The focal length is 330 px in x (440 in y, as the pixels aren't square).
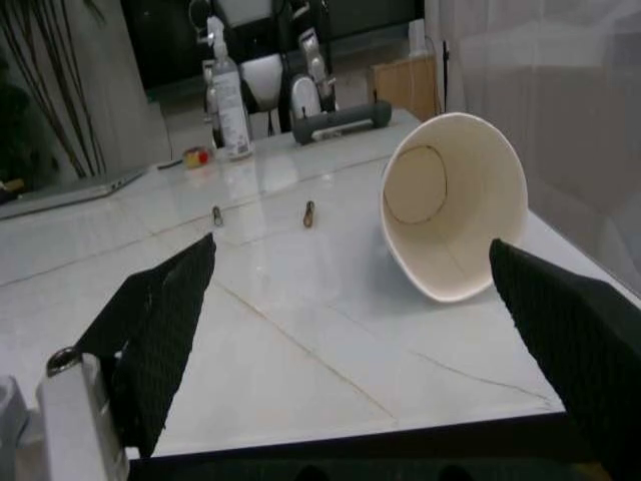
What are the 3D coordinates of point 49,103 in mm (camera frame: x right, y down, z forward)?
(-1787, -694, 2157)

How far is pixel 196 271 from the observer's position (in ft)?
0.350

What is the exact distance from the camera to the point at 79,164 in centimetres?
231.5

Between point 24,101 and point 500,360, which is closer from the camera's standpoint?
point 500,360

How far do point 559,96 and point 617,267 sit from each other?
0.459 metres

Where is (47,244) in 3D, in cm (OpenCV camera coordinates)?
(-42.4, 0.2, 50.7)

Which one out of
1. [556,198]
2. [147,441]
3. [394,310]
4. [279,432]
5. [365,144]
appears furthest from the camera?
[556,198]

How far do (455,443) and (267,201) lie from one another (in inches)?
13.40

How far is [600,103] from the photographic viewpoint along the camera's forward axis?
890 mm

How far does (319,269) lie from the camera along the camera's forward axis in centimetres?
27.9

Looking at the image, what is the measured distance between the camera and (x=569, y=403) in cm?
8.6

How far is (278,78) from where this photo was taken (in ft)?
3.274

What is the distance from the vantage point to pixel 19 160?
235.4 centimetres

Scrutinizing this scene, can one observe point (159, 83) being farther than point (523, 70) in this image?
Yes

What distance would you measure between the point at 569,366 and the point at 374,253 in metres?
0.200

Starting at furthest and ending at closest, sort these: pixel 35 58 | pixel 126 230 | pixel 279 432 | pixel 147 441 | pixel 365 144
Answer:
pixel 35 58 → pixel 365 144 → pixel 126 230 → pixel 279 432 → pixel 147 441

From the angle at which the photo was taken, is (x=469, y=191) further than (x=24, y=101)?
No

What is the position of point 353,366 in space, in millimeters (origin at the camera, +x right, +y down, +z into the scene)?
(21, 54, 189)

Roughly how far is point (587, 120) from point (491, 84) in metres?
0.554

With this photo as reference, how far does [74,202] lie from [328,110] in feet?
2.378

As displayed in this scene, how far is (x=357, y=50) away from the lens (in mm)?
2137

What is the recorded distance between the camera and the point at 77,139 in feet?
7.687

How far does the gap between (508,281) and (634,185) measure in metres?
1.037
